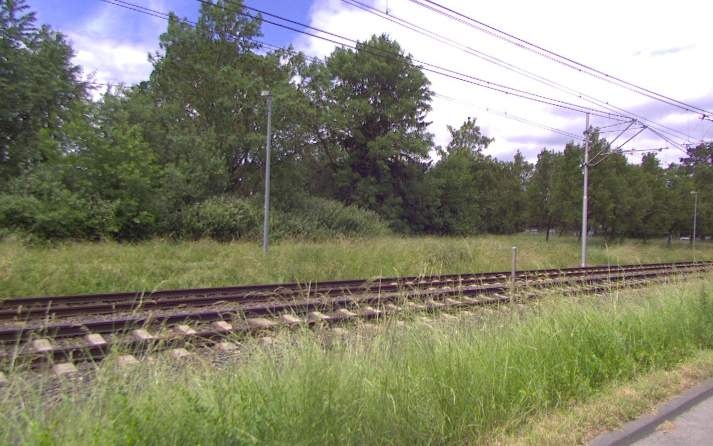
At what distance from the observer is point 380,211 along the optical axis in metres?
40.6

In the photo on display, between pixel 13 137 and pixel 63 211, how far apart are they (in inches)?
381

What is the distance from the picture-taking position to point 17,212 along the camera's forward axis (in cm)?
1935

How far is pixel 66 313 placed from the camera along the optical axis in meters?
8.80

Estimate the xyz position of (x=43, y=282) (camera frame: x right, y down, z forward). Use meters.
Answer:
(-8.11, 1.48, 13.35)

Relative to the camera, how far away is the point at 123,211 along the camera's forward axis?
71.5 feet

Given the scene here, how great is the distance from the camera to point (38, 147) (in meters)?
20.9

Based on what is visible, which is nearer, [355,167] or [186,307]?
[186,307]

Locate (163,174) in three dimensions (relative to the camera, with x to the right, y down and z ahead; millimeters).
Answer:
(-9993, -2428, 26783)

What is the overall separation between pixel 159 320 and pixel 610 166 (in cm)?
4270

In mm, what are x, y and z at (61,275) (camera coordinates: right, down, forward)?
(-7599, 1307, 13266)

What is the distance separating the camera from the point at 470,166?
5611cm

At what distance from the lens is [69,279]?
44.3 feet

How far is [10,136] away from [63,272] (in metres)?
14.5

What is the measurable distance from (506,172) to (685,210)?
19.9 m

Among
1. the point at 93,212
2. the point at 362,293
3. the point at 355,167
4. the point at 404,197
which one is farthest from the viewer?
the point at 404,197

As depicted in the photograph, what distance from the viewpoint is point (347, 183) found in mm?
39948

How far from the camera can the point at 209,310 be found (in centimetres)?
966

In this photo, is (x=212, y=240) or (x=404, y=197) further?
(x=404, y=197)

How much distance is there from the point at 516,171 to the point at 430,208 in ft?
80.5

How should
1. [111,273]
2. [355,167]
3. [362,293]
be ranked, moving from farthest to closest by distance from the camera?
[355,167] > [111,273] > [362,293]

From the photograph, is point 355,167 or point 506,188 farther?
point 506,188

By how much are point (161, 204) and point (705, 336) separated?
72.7 feet
